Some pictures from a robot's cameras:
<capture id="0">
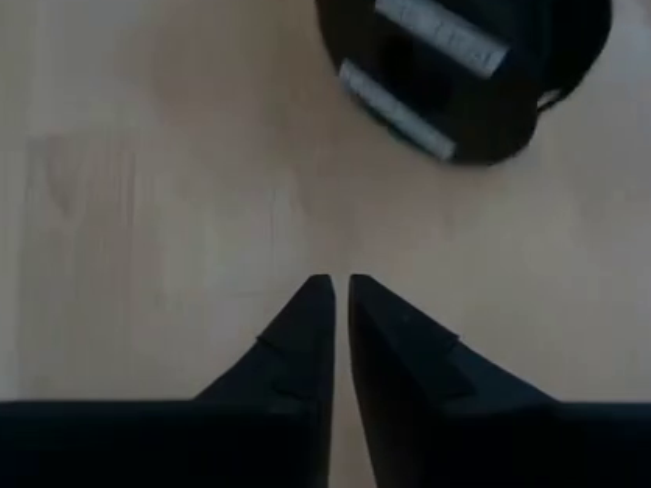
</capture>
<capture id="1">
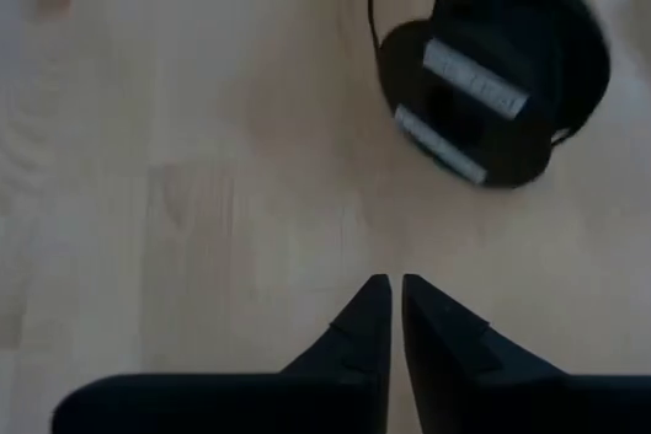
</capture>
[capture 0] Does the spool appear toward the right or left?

right

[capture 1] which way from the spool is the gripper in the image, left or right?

left

